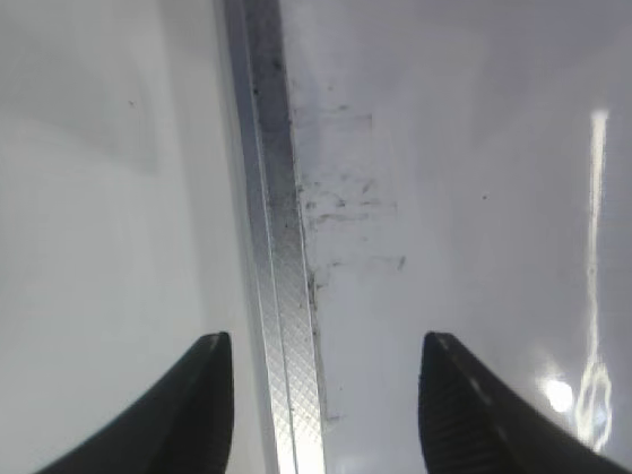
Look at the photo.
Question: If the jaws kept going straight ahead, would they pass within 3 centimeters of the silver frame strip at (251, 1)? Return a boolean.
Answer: false

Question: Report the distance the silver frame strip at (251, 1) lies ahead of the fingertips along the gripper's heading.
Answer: 7.3 centimeters

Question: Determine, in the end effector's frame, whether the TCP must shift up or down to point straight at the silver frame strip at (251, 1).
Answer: up

